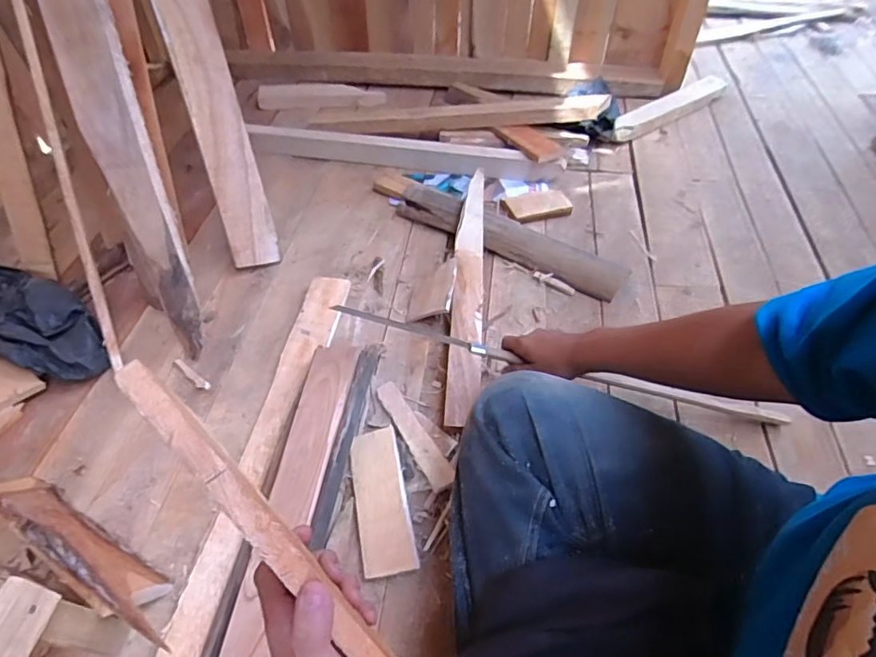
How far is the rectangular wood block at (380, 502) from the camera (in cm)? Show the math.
Opposite edges: (365, 433), (393, 575)
Actual span ≈ 17.7 cm
Apparent span = √((393 - 365)² + (575 - 433)²) = 145 px
Focal length ≈ 540 px
Depth = focal length · actual span / apparent span = 540 · 17.7 / 145 = 65.9 cm
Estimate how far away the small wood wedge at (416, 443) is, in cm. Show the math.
Opposite edges: (383, 383), (448, 487)
Actual span ≈ 16.2 cm
Apparent span = √((448 - 383)² + (487 - 383)²) = 123 px
Depth = focal length · actual span / apparent span = 540 · 16.2 / 123 = 71.1 cm
